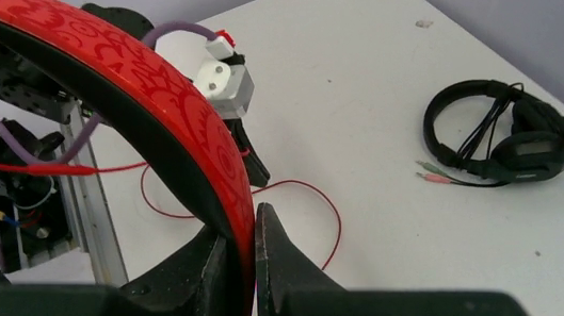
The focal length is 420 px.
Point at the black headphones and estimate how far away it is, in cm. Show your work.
Position in the image: (538, 149)
Endpoints: (435, 96), (561, 171)
Size in pixels = sqrt((561 - 435)**2 + (171 - 96)**2) = 147 px
True size ~ 19.6 cm
Depth = focal length * true size / size in pixels = 420 * 19.6 / 147 = 56.0 cm
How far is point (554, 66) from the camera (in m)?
0.648
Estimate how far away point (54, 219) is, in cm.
62.5
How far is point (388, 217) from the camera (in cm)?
56.9
